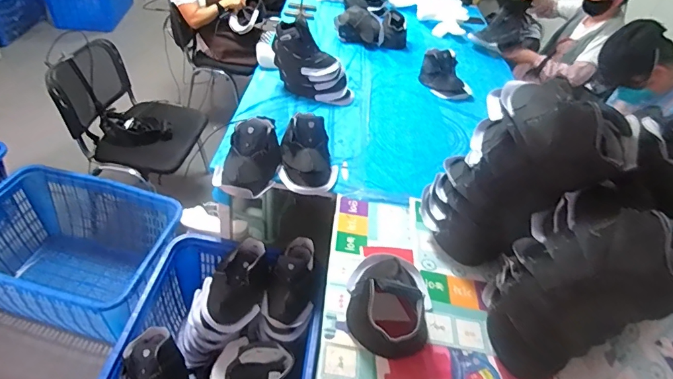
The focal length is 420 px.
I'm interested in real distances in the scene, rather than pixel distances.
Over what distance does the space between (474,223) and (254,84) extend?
110.3 cm

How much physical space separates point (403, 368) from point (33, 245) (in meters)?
1.763

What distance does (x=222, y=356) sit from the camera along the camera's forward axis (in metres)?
1.449

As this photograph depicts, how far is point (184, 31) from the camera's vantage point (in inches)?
99.99

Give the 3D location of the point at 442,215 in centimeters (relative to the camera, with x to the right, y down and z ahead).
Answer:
(28.2, 6.6, 116.9)

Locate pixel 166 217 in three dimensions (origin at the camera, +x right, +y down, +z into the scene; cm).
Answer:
(-71.2, 11.3, 173.8)

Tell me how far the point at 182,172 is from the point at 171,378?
3.389 feet

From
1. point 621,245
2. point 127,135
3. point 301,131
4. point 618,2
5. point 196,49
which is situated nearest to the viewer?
point 621,245

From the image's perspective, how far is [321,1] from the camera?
2.492m

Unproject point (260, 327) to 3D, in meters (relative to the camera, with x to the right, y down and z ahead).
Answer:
(-0.274, 0.480, 1.520)

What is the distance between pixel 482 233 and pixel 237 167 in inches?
27.81

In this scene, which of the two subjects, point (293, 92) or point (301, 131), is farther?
point (293, 92)

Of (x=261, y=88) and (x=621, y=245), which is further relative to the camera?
(x=261, y=88)

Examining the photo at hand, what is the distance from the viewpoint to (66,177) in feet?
5.752

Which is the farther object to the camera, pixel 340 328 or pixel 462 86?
pixel 462 86

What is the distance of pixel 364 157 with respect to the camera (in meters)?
1.506

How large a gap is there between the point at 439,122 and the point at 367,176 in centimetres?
49.5

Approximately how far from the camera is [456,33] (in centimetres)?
237.1

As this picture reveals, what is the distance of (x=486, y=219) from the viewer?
3.417 feet

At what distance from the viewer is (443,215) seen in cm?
116.4

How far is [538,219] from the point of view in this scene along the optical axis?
3.080 feet

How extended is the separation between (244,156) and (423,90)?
1025 millimetres

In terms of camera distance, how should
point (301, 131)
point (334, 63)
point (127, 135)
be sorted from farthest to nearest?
point (127, 135) > point (334, 63) > point (301, 131)
